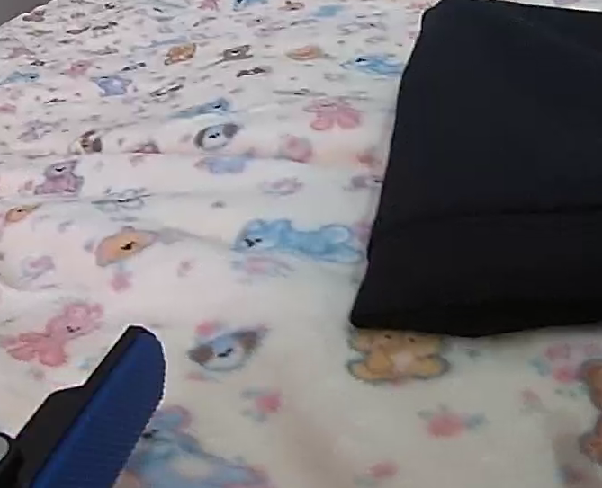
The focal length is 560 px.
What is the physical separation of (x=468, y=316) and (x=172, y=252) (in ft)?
0.368

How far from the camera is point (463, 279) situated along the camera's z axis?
15.0 cm

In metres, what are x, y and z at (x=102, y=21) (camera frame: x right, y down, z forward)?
(-0.262, -0.271, 0.633)

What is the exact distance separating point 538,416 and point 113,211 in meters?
0.202

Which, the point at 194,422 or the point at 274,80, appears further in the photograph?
the point at 274,80

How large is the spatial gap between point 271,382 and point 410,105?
12.7 cm

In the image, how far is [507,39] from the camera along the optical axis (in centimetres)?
23.8

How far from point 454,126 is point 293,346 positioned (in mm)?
98

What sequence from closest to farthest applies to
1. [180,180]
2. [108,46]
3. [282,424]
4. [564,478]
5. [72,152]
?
[564,478]
[282,424]
[180,180]
[72,152]
[108,46]

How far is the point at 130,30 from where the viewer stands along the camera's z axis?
58.0 cm

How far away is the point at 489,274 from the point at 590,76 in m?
0.115

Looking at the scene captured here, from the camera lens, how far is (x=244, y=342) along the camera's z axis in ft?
0.552

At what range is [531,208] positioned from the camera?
0.149 m

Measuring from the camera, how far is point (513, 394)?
0.137m

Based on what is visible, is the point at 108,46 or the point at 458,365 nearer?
the point at 458,365

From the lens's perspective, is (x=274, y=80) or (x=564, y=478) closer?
(x=564, y=478)

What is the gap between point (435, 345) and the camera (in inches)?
6.19

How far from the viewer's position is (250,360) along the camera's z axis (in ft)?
0.529

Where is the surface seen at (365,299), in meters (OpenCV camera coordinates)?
(0.019, 0.017, 0.163)

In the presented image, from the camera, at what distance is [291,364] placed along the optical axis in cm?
15.8

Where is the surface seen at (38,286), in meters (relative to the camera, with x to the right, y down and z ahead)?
(-0.115, 0.021, 0.222)

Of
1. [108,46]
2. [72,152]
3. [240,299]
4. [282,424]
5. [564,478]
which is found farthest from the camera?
[108,46]

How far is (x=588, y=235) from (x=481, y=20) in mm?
169
